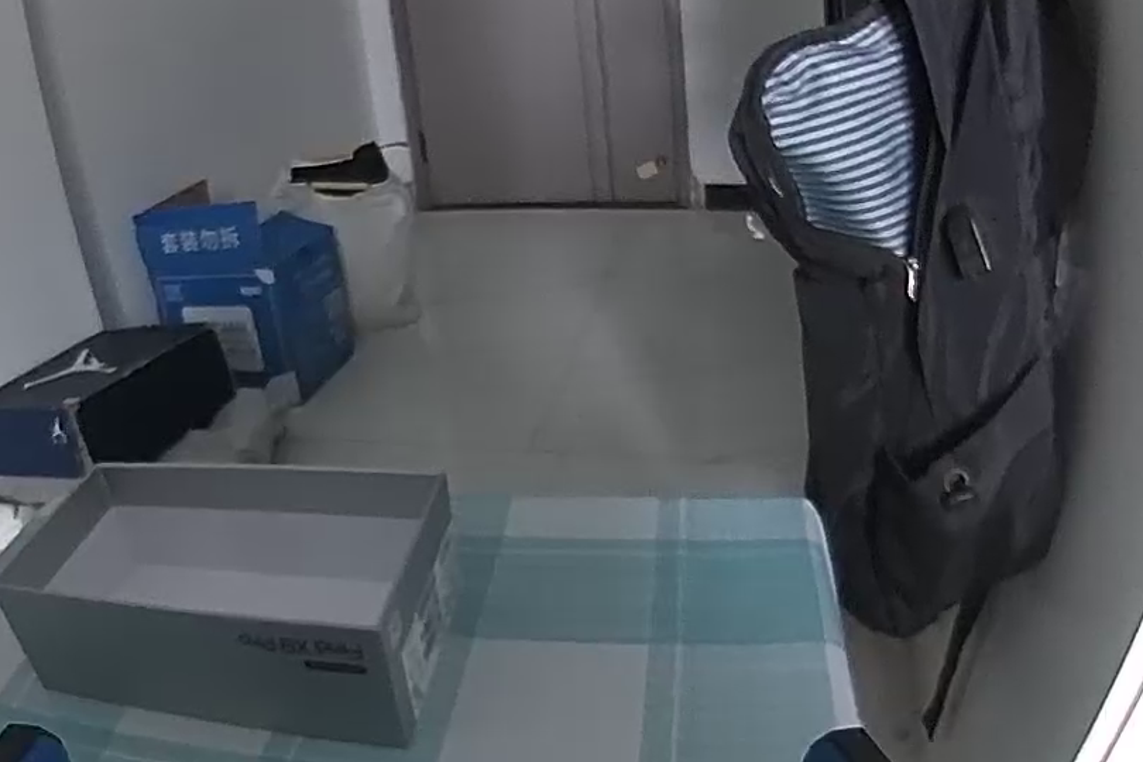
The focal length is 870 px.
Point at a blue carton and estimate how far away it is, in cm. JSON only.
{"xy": [264, 280], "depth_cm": 143.8}
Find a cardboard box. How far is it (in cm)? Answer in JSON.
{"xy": [123, 395], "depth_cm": 111.7}
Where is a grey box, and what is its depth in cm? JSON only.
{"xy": [304, 649], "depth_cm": 30.2}
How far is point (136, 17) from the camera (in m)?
1.426
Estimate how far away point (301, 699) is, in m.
0.320
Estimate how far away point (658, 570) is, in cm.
38.7
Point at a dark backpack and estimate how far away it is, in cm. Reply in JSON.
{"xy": [954, 89], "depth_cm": 37.8}
